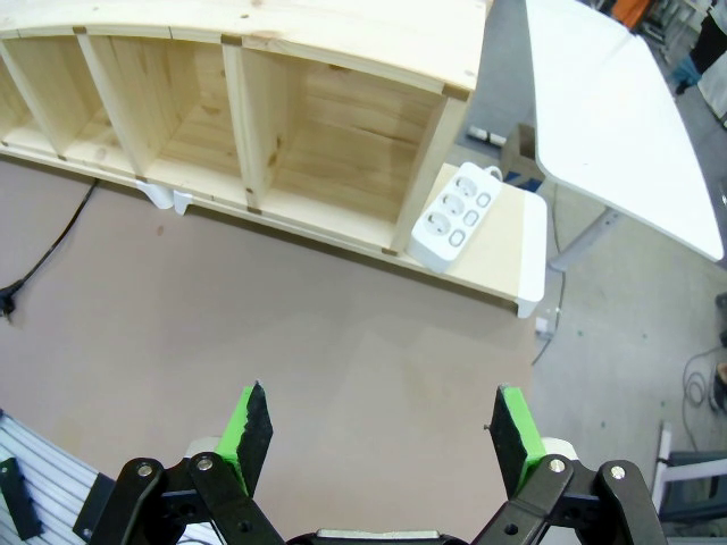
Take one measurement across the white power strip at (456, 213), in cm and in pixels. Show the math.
Real span ~ 7.0 cm
Edges: (435, 199), (476, 228)
Apparent span = sqrt((476 - 435)**2 + (228 - 199)**2) = 50 px
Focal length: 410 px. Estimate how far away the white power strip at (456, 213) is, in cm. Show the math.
Depth = focal length * real span / apparent span = 410 * 7.0 / 50 = 57.4 cm
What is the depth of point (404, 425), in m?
0.512
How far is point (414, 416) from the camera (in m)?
0.518
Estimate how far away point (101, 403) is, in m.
0.458
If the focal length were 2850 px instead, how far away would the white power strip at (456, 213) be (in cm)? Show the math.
Depth = focal length * real span / apparent span = 2850 * 7.0 / 50 = 399.0 cm
